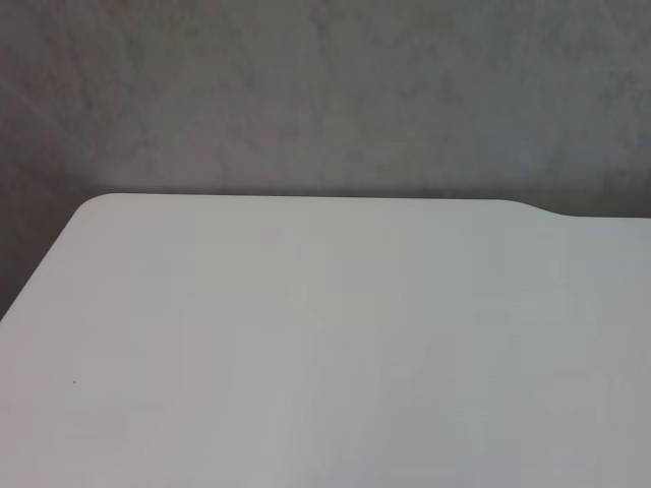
Operator: which one is more distant the point at 265,411 or the point at 374,149
Robot: The point at 374,149
Operator: Estimate the camera's range to the point at 276,233.
Robot: ~540 mm
Operator: I'd like the distance from the camera to the point at 100,24.
Robot: ~509 mm
Operator: Estimate the real-world distance between the point at 440,349 and the point at 276,233.
Robot: ~186 mm
Operator: Tell me how far it is between the point at 205,258 and the point at 100,24.
Robot: ~208 mm
Operator: For the point at 440,349 and the point at 205,258, which is farther from the camera?
Robot: The point at 205,258
Operator: distance from camera to the point at 345,197?
Robot: ~590 mm
Operator: dist the point at 374,149 to the point at 345,197?
Robot: ~58 mm
